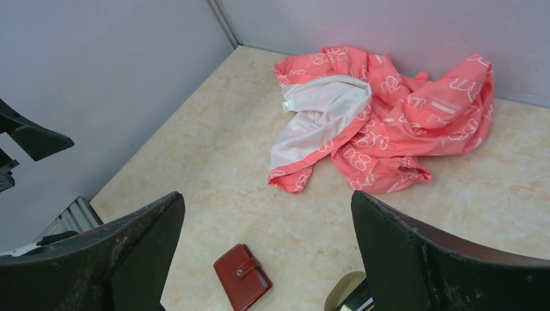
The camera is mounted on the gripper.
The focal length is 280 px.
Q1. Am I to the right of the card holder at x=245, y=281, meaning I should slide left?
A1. yes

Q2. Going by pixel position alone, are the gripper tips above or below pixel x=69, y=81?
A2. below

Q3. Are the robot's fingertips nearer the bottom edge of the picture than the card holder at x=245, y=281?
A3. no

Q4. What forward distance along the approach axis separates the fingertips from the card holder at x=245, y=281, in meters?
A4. 0.071m

